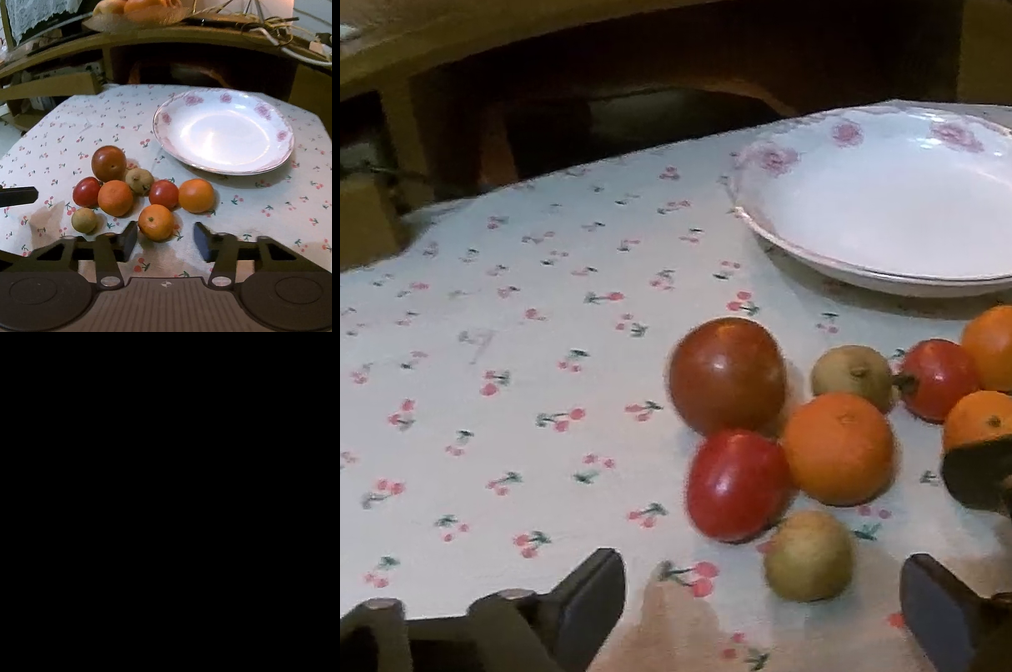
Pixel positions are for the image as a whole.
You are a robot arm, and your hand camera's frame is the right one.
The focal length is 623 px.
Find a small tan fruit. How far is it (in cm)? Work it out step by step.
Location: (808, 555)
Edges: (809, 509), (809, 603)
Size in pixels = 603 - 509 = 94 px
Actual size ≈ 2.6 cm
Depth = focal length * actual size / size in pixels = 623 * 2.6 / 94 = 17.2 cm
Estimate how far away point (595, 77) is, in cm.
40.1
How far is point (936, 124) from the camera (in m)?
0.329
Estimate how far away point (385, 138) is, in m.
0.333
